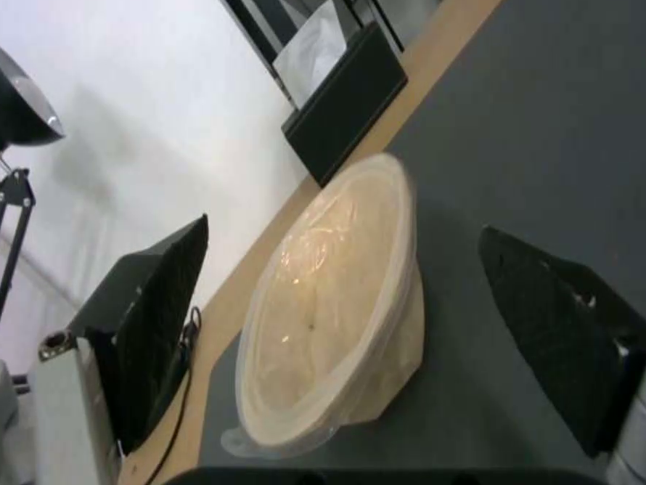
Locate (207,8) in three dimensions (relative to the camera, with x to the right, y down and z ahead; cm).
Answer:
(-21.5, -32.5, 64.5)

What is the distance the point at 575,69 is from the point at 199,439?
0.45 m

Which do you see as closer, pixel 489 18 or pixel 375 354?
pixel 375 354

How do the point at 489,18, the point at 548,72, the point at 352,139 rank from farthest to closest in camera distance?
the point at 352,139
the point at 489,18
the point at 548,72

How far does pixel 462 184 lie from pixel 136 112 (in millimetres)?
612

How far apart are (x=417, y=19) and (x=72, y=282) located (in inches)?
106.66

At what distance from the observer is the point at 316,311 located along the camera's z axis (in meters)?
0.29

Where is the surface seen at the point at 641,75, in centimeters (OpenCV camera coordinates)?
(20.1, -7.9, 22.7)

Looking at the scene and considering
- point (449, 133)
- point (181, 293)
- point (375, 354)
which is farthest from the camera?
point (449, 133)

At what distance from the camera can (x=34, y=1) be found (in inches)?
23.23

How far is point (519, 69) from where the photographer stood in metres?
0.34

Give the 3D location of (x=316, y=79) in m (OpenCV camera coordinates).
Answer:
(-0.011, -0.208, 0.600)

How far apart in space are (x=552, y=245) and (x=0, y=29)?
834mm

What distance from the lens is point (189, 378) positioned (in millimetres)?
545

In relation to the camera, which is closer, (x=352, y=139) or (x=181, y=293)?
(x=181, y=293)

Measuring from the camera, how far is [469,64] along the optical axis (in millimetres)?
430

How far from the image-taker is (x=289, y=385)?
0.22 meters

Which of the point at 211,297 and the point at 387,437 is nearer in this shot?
the point at 387,437

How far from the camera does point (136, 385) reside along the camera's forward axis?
8.3 cm

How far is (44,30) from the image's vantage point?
23.73 inches

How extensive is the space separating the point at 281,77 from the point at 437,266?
1.358 ft

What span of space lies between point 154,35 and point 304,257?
0.53 metres

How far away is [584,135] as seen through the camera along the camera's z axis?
23.3cm
